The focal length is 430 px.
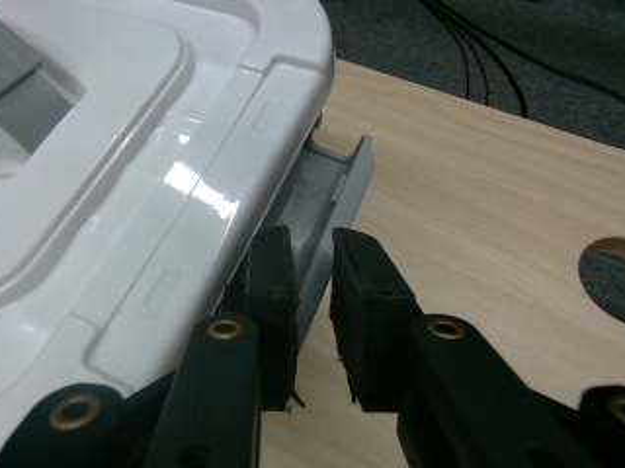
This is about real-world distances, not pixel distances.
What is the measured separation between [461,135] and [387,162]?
2.07 inches

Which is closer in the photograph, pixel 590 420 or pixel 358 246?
pixel 590 420

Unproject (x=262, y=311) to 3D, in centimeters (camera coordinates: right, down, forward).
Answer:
(-0.9, 1.4, 7.4)

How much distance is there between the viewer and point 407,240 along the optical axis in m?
0.241

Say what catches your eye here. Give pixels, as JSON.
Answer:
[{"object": "white lidded storage box", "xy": [57, 195]}]

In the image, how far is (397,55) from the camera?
1.234 metres

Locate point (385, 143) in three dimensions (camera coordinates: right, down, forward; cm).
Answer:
(4.6, -5.8, 27.4)

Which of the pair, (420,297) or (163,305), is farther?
(420,297)

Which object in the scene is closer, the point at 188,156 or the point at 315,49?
the point at 188,156

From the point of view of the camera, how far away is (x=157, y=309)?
87mm

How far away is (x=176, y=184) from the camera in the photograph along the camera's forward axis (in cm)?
10.7

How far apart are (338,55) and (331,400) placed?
1.200 meters

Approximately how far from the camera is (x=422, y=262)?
0.235m

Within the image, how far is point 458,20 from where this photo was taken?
1.304 m

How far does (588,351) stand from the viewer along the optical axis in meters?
0.213

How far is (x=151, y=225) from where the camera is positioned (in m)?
0.098

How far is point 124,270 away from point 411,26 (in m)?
1.394

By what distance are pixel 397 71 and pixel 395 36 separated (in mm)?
145
